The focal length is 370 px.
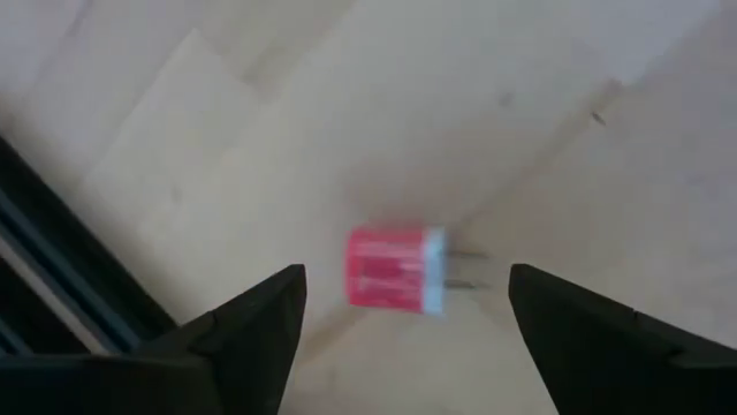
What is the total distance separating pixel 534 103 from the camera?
0.134 m

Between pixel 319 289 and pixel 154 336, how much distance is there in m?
0.088

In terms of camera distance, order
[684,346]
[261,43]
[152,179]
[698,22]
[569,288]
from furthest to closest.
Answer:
[152,179] > [261,43] > [698,22] > [569,288] > [684,346]

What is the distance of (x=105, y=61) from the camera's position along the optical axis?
0.169 metres

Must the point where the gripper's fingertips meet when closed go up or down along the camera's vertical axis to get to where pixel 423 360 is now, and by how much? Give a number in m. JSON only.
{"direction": "down", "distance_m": 0.045}

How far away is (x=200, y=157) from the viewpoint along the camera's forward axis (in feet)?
0.549

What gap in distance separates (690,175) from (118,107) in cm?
23.5

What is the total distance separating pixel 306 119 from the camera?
0.503ft

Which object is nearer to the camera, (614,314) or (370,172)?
(614,314)

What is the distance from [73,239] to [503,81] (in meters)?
0.209

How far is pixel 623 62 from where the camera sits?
0.411 ft

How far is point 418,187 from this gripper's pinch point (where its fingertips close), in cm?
5.0

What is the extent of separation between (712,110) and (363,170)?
4.76 inches

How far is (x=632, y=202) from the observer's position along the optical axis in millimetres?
133

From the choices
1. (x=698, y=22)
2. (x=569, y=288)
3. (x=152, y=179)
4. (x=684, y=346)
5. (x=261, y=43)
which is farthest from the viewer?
(x=152, y=179)

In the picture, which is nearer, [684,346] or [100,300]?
[684,346]

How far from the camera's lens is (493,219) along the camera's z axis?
14.5cm

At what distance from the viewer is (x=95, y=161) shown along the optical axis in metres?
0.181

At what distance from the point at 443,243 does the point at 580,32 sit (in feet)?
0.291

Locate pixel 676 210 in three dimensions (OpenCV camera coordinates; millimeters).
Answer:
(107, -1, 130)

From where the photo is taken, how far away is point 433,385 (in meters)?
0.164

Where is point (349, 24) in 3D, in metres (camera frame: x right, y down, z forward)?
(-0.008, -0.072, 0.142)

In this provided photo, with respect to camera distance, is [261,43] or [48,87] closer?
[261,43]

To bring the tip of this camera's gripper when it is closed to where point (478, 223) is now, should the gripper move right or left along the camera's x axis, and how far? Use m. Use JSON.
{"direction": "right", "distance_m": 0.032}

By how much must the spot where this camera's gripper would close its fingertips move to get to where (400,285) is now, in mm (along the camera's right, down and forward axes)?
(0, 6, 21)

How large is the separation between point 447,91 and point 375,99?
2.7 cm

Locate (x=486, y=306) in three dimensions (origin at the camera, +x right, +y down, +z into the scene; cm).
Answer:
(4.7, 3.8, 15.2)
